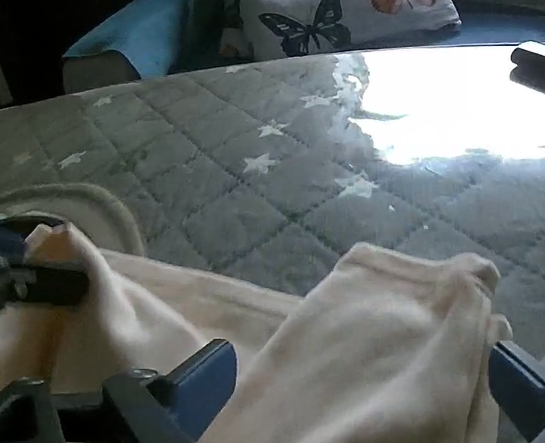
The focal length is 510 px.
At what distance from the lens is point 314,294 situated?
0.735ft

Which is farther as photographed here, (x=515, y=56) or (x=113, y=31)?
(x=113, y=31)

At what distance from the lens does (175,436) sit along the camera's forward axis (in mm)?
74

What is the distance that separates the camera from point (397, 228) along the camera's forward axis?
265 mm

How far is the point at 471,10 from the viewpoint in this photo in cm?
145.9

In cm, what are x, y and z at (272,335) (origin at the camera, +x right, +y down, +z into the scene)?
(-0.1, 4.8, 21.4)

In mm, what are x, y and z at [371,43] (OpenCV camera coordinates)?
(259, -486, 1314)

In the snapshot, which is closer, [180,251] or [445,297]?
[445,297]

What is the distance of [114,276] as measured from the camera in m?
0.223

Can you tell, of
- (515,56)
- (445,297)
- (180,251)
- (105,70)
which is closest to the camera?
(445,297)

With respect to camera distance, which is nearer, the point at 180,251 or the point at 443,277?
the point at 443,277

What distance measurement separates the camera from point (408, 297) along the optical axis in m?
0.207

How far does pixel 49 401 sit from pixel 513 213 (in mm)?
245

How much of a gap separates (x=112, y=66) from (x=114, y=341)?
1160 mm

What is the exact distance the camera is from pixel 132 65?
121.1 cm

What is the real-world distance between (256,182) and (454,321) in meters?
0.175

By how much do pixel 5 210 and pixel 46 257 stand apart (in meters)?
0.193

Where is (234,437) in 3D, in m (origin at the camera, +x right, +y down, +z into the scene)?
(-0.017, 0.081, 0.182)

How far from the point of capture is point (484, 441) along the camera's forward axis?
0.150 metres

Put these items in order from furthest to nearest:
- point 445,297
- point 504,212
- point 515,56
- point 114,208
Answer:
point 515,56
point 114,208
point 504,212
point 445,297

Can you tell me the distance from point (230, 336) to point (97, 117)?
0.332 m

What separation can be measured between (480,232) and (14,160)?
0.415 m

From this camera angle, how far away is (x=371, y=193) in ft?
0.963
